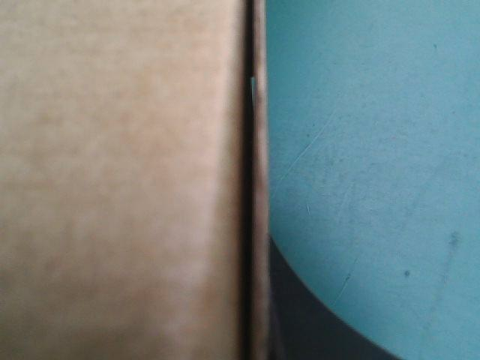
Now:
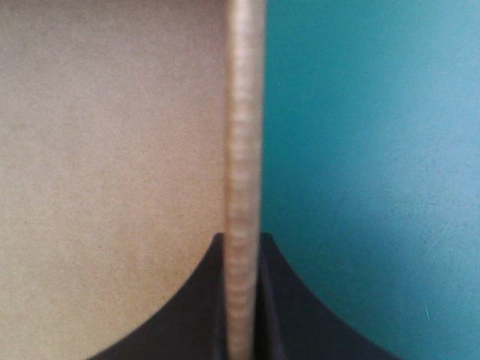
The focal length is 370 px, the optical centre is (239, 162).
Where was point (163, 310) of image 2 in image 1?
on the gripper
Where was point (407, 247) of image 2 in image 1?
[287, 144]
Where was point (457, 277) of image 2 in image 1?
[336, 171]
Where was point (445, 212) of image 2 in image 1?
[327, 106]
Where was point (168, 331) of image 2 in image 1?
on the gripper
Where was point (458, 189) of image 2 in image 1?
[340, 82]
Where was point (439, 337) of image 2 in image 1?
[315, 235]
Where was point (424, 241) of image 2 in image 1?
[304, 138]
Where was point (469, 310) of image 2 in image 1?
[346, 203]
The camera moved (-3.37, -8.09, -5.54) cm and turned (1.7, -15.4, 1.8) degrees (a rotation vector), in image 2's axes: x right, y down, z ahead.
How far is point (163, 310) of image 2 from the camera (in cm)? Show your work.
Match in image 1: it moves with the camera, so can't triangulate
Depth: about 7.6 cm
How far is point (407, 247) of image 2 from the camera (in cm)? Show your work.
Match in image 1: (287, 144)
Lens distortion: small
With the camera's turn undone = (287, 144) rotated by (-1.7, 15.4, -1.8) degrees = (394, 151)
Shift in y = 151 - 247 = -96 px
Pixels from centre = 151 - 162 = -11 px
Depth = (focal length * move down - pixels from centre * move ahead) / shift = (370 * (-8.09) - (-11) * (-5.54)) / (-96) = (-2993.3 - 60.94) / (-96) = -3054.24 / (-96) = 31.8 cm
